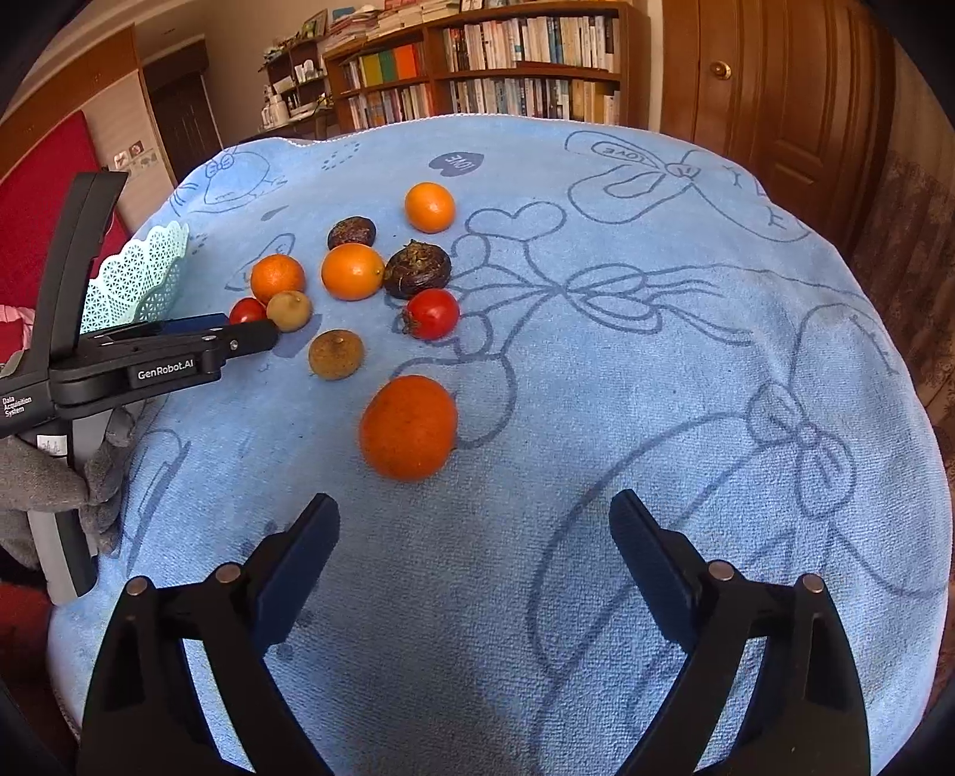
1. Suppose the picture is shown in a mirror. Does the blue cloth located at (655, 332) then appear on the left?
yes
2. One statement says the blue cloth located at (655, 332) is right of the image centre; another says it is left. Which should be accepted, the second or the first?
the first
